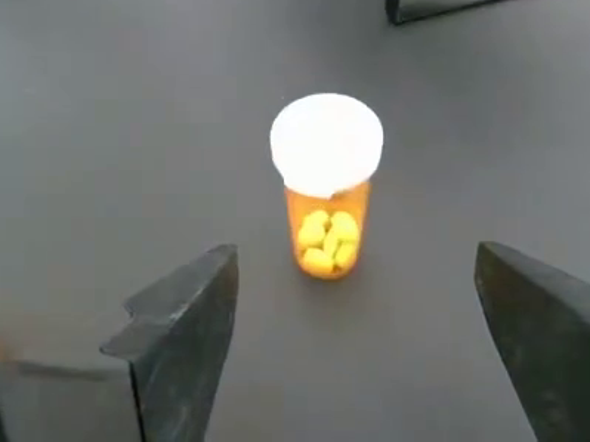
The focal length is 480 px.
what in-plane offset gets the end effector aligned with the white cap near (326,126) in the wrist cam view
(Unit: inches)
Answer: Left 0.3 in; up 1.0 in.
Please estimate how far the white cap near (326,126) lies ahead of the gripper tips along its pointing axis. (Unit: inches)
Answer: 0.9 in.
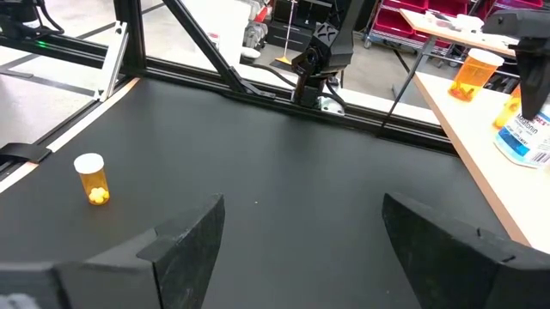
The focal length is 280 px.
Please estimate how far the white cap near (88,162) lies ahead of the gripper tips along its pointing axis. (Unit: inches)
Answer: 7.2 in.
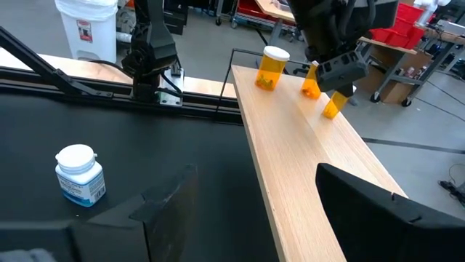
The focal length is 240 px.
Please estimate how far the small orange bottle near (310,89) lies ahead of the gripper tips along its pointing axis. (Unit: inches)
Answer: 13.5 in.
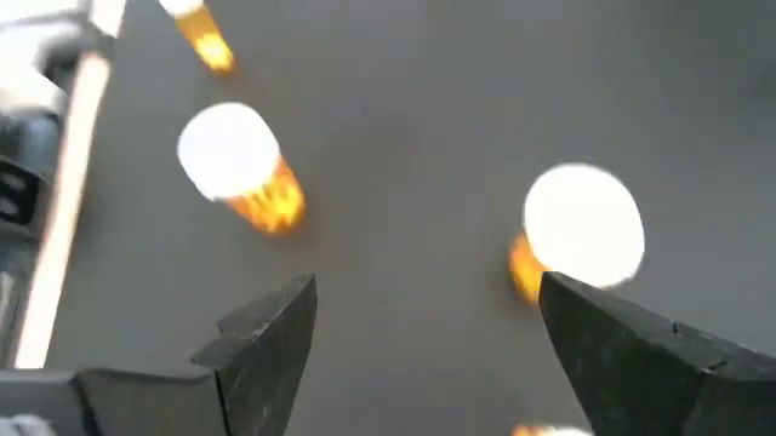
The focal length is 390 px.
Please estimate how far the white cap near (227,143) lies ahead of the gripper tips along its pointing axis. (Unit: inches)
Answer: 4.2 in.
